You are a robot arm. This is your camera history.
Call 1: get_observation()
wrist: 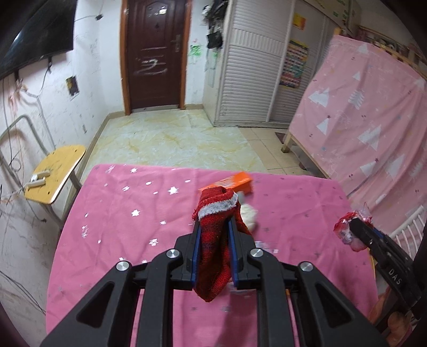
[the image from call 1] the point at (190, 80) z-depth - 196.8 cm
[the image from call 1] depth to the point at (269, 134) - 200.7 cm
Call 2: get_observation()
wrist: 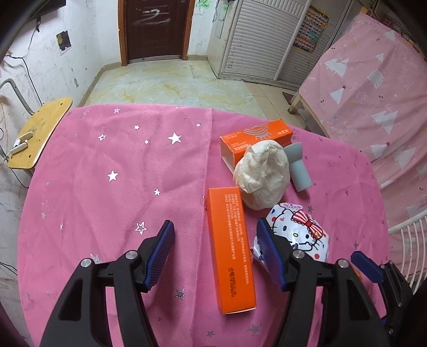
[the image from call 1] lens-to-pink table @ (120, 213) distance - 22.4 cm
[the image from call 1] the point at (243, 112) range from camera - 190.1 cm
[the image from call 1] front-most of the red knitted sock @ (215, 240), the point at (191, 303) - the red knitted sock @ (215, 240)
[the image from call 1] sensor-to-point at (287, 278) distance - 6.2 cm
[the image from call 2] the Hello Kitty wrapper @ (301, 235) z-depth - 10.7 cm
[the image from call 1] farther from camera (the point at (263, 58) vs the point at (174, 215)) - the point at (263, 58)
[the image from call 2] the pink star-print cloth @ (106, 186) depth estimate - 12.7 cm
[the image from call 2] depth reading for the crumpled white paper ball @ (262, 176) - 12.1 cm
